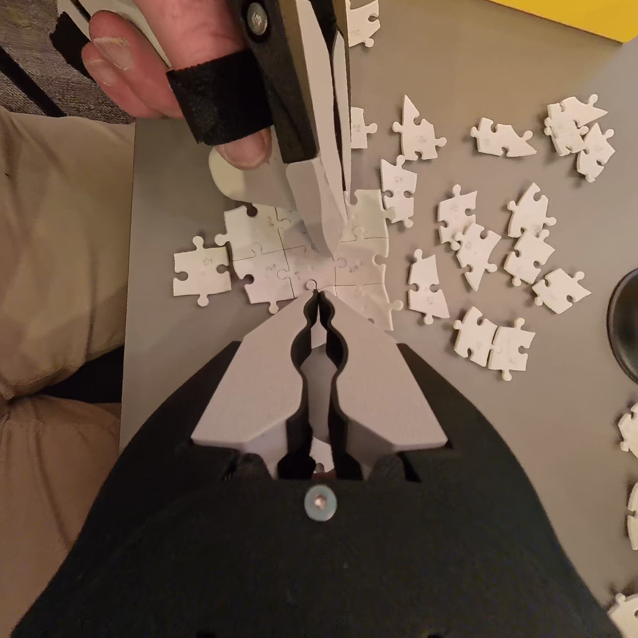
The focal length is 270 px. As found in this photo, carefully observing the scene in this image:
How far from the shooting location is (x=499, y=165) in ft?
0.603

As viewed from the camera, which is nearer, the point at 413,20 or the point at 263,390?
the point at 263,390

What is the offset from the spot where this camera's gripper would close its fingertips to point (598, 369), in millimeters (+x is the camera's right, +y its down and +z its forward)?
(189, 49, 30)

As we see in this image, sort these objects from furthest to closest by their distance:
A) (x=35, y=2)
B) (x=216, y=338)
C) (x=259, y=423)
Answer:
(x=35, y=2) → (x=216, y=338) → (x=259, y=423)

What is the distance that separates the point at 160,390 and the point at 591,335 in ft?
0.907

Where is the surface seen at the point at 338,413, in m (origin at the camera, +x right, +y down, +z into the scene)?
(0.005, 0.026, 0.072)

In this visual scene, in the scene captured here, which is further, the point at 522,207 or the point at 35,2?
the point at 35,2

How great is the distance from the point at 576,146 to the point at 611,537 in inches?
10.41

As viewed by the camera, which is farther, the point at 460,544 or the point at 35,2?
the point at 35,2

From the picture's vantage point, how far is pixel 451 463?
6.0cm

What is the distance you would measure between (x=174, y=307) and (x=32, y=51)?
1.270 metres

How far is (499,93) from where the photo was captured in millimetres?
188

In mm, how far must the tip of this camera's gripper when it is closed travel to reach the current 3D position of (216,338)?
64

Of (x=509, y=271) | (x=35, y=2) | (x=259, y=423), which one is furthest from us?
(x=35, y=2)

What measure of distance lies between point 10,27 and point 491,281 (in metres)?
1.455

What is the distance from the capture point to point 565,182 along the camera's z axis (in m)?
0.190

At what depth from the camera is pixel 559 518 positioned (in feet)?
0.557

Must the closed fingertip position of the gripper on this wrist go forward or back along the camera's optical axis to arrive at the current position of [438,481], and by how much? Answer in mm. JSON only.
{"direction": "back", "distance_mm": 96}

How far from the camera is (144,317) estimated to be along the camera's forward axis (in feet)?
0.477

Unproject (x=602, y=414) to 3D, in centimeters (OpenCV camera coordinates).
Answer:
(19.1, 6.4, 18.0)

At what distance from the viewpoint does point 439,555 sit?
1.71 inches

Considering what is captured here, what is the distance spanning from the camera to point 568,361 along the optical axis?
0.180 meters

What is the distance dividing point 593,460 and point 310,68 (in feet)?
0.881

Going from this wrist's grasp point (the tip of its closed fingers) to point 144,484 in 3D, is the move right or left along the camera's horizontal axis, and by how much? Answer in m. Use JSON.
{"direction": "left", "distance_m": 0.037}

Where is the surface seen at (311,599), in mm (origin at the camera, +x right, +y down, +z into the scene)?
(-1, 41, 39)

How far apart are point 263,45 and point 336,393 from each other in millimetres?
100

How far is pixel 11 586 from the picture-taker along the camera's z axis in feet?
0.530
